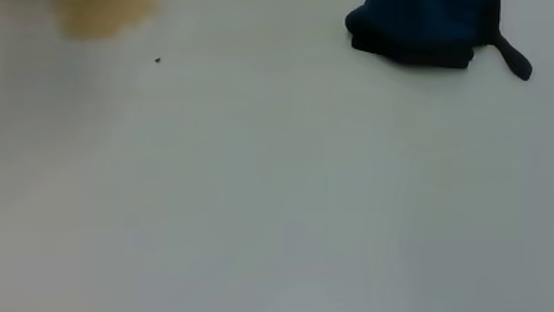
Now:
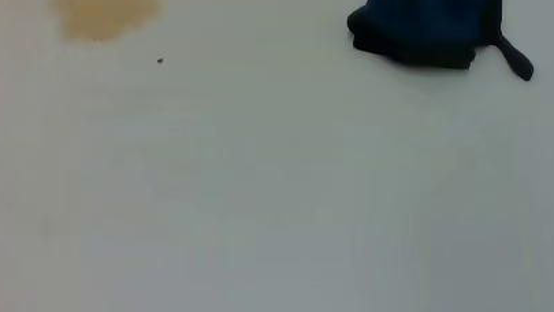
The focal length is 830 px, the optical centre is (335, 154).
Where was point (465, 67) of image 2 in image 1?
[464, 67]
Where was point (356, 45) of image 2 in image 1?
[354, 45]
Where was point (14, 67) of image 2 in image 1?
[12, 68]
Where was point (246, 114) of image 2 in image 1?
[245, 114]
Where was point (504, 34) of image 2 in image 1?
[502, 34]
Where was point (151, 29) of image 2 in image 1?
[149, 29]
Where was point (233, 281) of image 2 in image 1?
[231, 281]
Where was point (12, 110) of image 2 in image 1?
[10, 110]
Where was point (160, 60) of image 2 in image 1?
[158, 60]
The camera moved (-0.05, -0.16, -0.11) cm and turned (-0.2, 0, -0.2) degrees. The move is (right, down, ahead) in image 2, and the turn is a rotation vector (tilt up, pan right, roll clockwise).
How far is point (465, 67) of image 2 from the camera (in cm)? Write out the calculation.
In image 1: (464, 67)
Lens distortion: small
Corrected for the turn = (464, 67) rotated by (0.2, 0, 0.2) degrees = (464, 65)
Disparity in y = 65 - 67 = -2 px, too small to triangulate
Depth by eye ≈ 58.6 cm
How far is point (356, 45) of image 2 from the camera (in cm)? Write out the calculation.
In image 1: (354, 45)
Lens distortion: small
Corrected for the turn = (354, 45) rotated by (0.2, 0, 0.2) degrees = (354, 42)
Disparity in y = 42 - 45 = -3 px, too small to triangulate
Depth by eye ≈ 60.1 cm
